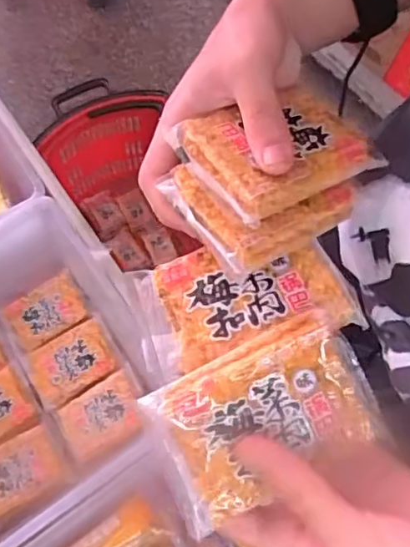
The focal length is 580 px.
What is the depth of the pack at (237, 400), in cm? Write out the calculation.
Opposite edges: (166, 471), (359, 366)
Physical span ~ 10.9 cm
Apparent span = sqrt((359 - 166)**2 + (471 - 366)**2) = 220 px
Distance = focal length * physical span / apparent span = 580 * 10.9 / 220 = 28.7 cm
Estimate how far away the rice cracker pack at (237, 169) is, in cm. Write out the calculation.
Opposite edges: (170, 135), (378, 165)
Physical span ~ 11.8 cm
Apparent span = sqrt((378 - 170)**2 + (165 - 135)**2) = 210 px
Distance = focal length * physical span / apparent span = 580 * 11.8 / 210 = 32.6 cm
